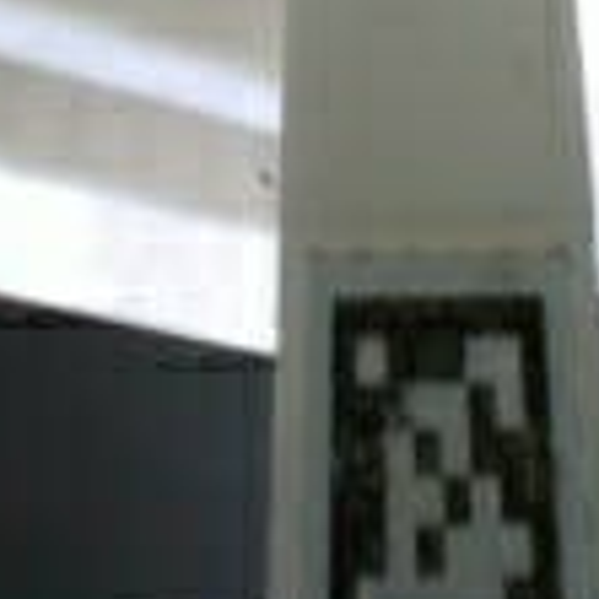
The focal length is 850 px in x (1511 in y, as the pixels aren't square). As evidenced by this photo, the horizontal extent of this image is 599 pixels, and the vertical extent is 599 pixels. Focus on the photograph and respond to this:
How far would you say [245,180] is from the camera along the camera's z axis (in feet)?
0.45

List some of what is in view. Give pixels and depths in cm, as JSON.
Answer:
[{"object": "leg", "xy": [439, 288], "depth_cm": 7.3}]

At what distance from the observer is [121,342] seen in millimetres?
205

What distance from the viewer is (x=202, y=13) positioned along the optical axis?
12.5 cm

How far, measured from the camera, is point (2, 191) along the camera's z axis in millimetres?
131

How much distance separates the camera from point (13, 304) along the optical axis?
0.20 metres

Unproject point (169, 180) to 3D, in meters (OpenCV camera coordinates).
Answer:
(-0.020, -0.010, 0.134)

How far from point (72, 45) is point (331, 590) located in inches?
2.99

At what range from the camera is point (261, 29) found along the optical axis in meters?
0.13

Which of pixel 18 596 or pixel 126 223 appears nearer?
pixel 126 223

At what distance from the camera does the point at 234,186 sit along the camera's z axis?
13.6cm

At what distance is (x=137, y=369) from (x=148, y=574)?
6.9 centimetres

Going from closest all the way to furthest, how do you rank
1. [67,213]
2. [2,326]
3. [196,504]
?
[67,213]
[2,326]
[196,504]

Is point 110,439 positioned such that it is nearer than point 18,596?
Yes

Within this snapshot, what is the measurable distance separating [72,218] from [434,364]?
7.8 centimetres

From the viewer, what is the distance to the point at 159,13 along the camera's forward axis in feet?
0.41

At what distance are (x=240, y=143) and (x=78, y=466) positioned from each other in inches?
4.61

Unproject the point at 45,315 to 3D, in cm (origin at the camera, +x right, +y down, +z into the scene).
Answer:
(-5.7, 0.2, 20.1)
